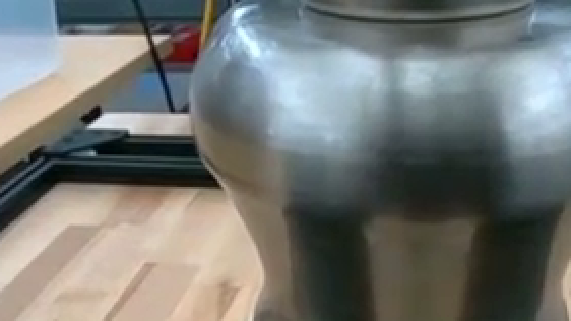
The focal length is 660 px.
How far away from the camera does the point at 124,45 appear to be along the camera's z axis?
1.03m

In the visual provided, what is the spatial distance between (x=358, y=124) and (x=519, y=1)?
0.02 metres

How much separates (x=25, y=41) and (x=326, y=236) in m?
0.85

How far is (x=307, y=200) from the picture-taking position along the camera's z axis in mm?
61

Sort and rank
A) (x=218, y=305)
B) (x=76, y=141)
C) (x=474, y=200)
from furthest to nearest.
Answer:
(x=76, y=141), (x=218, y=305), (x=474, y=200)

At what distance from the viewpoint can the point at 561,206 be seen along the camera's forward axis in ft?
0.19

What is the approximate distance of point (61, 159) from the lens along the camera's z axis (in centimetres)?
63.3

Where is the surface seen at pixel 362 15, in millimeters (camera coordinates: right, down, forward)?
(7, -13, 63)

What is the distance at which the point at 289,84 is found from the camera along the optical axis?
0.06 m

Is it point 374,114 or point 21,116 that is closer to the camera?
point 374,114

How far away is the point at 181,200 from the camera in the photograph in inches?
22.69

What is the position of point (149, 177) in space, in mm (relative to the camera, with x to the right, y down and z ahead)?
(-121, 17, 609)

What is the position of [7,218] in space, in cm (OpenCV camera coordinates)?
(-22.8, 4.9, 56.2)

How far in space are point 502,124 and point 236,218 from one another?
19.26 inches

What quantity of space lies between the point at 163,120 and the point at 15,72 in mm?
218

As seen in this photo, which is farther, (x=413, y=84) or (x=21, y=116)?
(x=21, y=116)

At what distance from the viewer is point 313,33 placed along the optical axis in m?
0.06

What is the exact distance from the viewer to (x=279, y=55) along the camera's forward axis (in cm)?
6.4

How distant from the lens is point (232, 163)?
6.5 cm

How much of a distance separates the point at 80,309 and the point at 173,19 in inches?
78.85

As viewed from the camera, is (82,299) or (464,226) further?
(82,299)

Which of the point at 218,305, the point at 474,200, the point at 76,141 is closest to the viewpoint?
the point at 474,200
